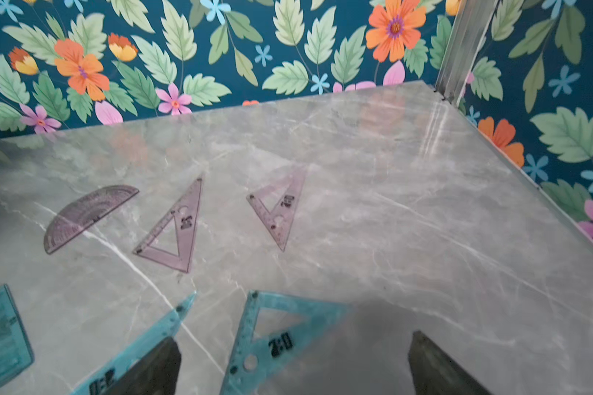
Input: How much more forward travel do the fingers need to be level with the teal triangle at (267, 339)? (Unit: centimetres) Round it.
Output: Something like 6 centimetres.
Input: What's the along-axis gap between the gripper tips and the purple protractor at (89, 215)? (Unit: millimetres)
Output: 185 millimetres along the approach axis.
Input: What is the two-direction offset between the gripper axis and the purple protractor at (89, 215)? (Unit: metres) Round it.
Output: It's 0.23 metres left and 0.04 metres down in the gripper's frame.
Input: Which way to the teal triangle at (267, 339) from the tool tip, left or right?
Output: Left for the teal triangle at (267, 339).
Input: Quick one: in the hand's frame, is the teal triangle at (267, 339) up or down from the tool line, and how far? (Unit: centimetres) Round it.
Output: In the tool frame, the vertical correction needed to align with the teal triangle at (267, 339) is 7 centimetres down.
